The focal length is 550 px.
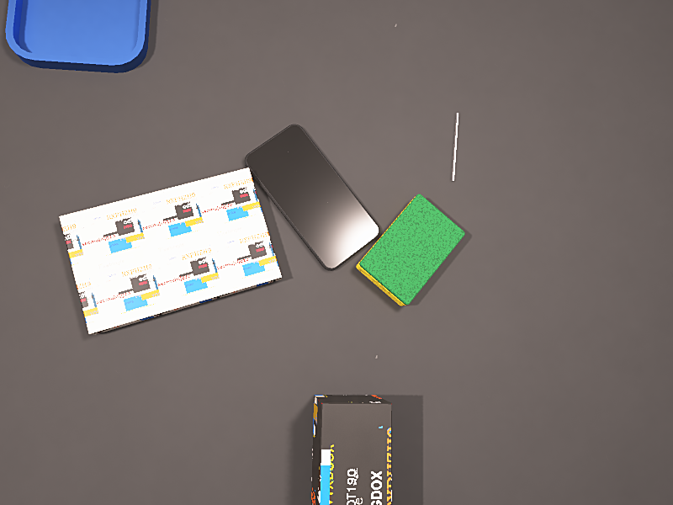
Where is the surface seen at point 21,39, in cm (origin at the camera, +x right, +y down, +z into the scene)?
(-32.1, -21.7, 55.6)

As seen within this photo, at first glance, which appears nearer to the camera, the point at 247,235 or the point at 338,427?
the point at 338,427

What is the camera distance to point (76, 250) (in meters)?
0.511

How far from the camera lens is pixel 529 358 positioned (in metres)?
0.572

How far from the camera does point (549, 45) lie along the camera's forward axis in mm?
637

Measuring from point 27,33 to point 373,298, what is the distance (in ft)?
1.464

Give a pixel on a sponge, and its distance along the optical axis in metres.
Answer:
(410, 250), 0.548 metres

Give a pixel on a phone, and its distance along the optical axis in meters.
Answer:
(312,197), 0.562 meters

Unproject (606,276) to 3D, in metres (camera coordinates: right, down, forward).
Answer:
(0.297, 0.026, 0.599)

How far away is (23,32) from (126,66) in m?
0.110

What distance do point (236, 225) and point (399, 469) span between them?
0.287 m

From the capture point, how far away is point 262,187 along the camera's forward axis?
56.2 cm

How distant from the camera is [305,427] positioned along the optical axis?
53.2cm

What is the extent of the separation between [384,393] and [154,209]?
290 mm

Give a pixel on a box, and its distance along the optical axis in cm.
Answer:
(169,250), 52.2 cm

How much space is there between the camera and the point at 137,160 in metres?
0.554

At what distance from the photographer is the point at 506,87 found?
0.621 metres

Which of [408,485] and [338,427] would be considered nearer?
[338,427]

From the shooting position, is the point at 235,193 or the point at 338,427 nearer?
the point at 338,427

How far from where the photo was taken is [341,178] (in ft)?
1.873
